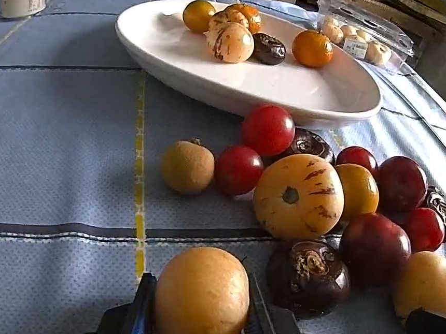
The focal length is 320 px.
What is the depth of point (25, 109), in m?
0.19
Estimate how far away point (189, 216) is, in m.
0.16
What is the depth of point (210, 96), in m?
0.20
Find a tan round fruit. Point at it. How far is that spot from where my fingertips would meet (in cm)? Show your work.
Where the fingertips would meet: at (198, 285), depth ≈ 13.1 cm
Tan round fruit: at (202, 310), depth ≈ 9.0 cm
Forward = object depth - fingertip depth = 9.0 - 13.1 = -4.1 cm
Right of the fingertips ≈ 0.1 cm
Down from the fingertips ≈ -0.3 cm
Straight-line distance = sqrt(forward^2 + right^2 + down^2) = sqrt((-4.1)^2 + 0.1^2 + (-0.3)^2) = 4.1 cm
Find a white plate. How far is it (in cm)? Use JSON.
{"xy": [249, 97], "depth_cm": 18.2}
